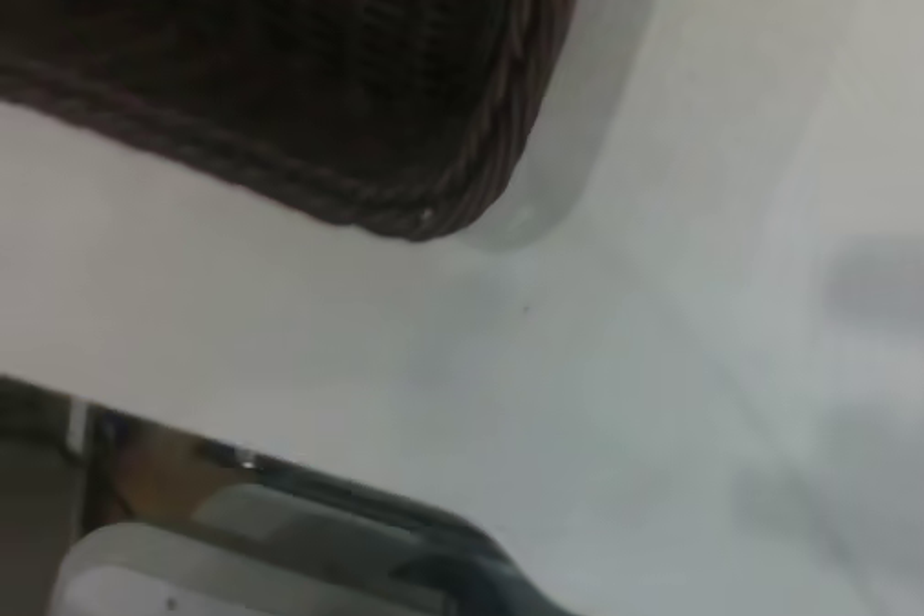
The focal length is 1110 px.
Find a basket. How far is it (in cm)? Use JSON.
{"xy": [332, 108], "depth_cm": 37.8}
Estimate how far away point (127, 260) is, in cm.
43.9
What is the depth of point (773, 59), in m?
0.384
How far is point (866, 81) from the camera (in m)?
0.380
